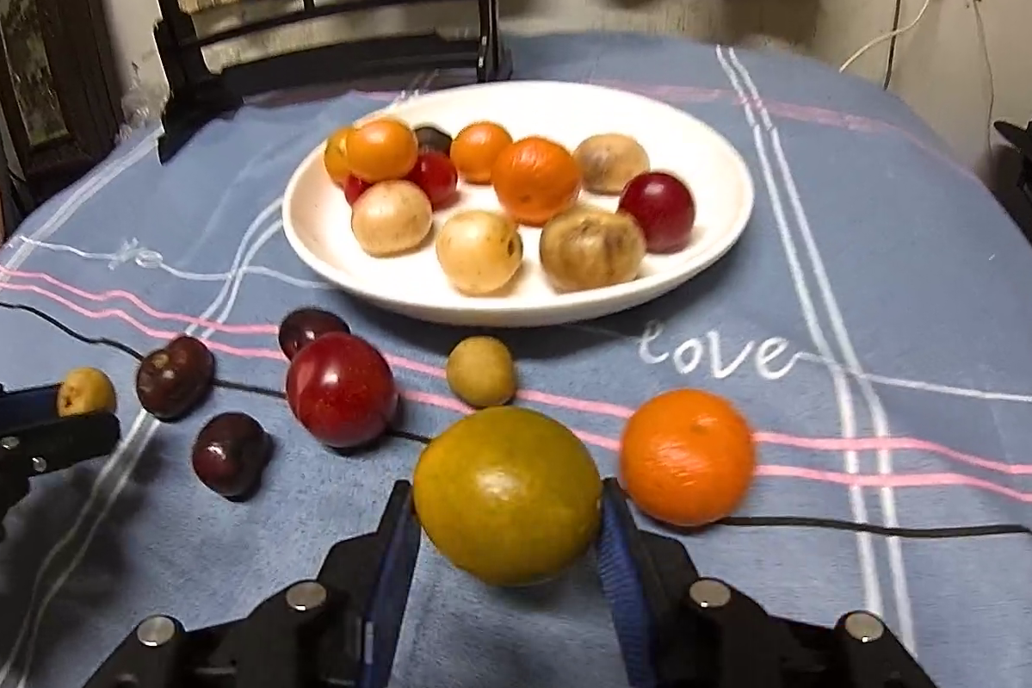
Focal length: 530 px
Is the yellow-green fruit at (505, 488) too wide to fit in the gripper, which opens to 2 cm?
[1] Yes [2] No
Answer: 1
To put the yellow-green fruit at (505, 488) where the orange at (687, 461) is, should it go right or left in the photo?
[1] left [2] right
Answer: 2
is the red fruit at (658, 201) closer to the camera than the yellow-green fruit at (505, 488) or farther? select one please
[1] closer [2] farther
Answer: 2
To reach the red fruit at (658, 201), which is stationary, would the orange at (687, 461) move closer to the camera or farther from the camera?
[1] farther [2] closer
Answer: 1
